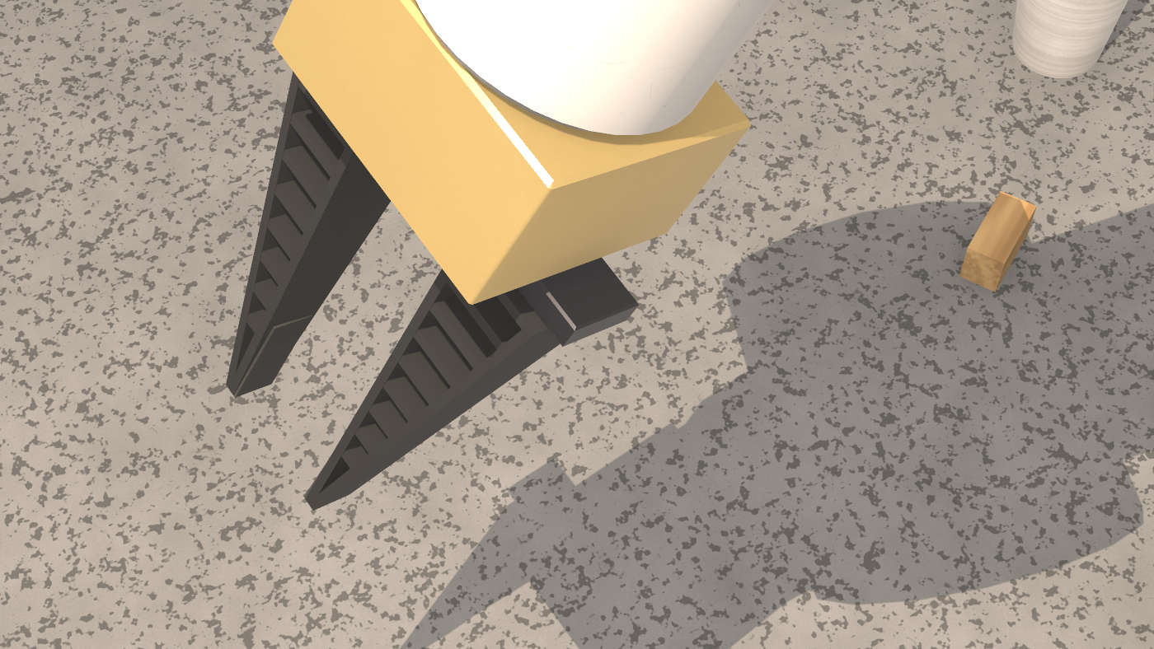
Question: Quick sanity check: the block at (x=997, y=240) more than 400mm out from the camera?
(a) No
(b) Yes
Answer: (b)

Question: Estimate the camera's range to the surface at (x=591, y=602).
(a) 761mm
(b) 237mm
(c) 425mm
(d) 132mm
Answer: (a)

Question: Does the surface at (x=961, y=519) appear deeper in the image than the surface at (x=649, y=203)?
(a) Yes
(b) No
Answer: (a)

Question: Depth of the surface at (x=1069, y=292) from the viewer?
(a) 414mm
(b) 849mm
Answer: (b)

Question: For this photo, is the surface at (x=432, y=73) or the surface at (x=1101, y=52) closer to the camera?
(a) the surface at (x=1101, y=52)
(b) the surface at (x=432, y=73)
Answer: (b)

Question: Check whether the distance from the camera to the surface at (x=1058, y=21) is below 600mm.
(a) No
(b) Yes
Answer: (a)

